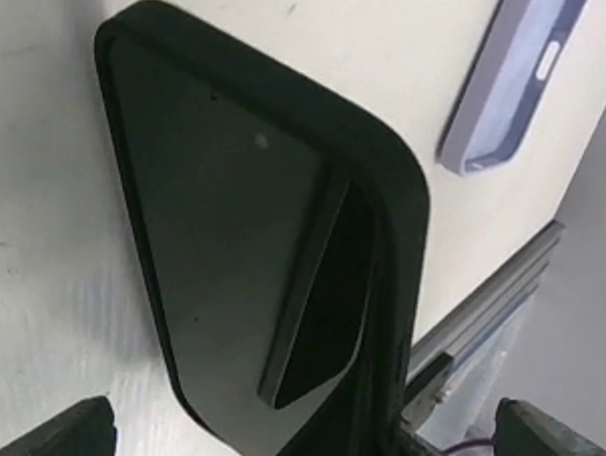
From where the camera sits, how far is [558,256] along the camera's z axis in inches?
28.47

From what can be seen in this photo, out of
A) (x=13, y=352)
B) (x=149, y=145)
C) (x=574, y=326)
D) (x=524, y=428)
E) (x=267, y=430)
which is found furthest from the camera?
(x=574, y=326)

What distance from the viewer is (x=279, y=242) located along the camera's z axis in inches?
6.13

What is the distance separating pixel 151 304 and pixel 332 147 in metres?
0.107

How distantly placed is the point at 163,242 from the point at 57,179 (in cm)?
2.9

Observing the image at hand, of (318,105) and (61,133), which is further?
(61,133)

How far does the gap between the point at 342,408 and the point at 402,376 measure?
1.7 centimetres

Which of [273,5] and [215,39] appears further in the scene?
[273,5]

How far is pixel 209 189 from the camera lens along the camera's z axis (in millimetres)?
162

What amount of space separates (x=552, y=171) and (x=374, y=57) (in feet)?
1.103

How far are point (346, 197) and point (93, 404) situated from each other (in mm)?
57

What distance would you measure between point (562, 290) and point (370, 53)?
534 millimetres

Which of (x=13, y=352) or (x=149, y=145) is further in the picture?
(x=13, y=352)

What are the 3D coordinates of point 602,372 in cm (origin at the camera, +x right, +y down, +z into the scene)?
(28.8, 13.8, 74.0)

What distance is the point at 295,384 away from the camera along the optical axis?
0.606 feet

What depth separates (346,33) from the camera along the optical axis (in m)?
0.244

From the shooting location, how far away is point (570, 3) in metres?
0.364

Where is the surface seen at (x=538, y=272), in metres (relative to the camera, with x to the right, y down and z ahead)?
(0.214, 0.041, 0.711)

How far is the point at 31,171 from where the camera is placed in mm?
166

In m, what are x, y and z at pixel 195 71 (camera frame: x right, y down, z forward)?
(-0.019, -0.027, 0.143)

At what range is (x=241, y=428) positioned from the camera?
22.7 cm

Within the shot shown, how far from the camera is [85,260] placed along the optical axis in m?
0.195

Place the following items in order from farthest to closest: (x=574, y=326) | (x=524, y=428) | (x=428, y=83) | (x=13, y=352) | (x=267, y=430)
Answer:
1. (x=574, y=326)
2. (x=428, y=83)
3. (x=267, y=430)
4. (x=13, y=352)
5. (x=524, y=428)
